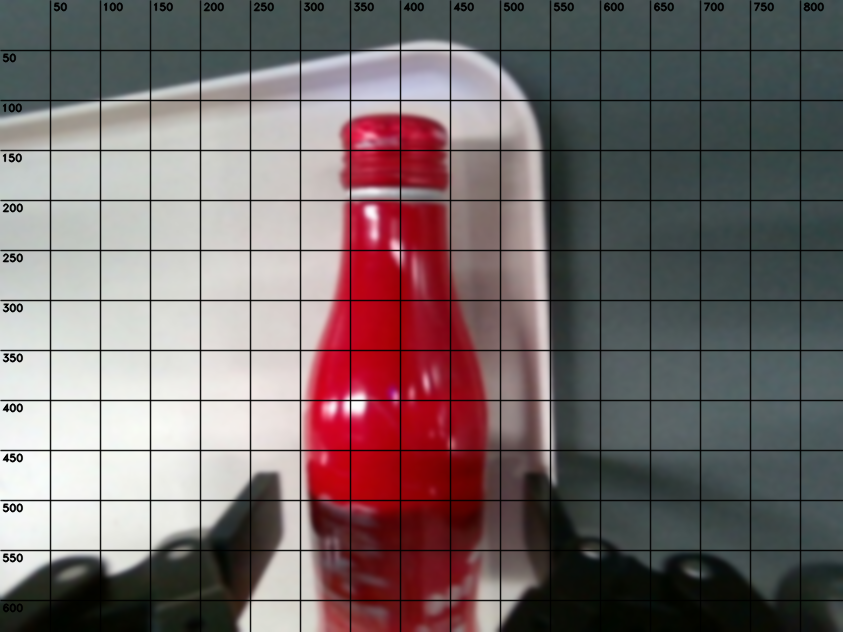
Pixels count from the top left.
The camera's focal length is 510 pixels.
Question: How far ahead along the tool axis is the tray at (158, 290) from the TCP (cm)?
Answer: 5 cm

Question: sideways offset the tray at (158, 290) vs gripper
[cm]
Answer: Left: 9 cm

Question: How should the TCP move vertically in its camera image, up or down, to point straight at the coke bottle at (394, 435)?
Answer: Up

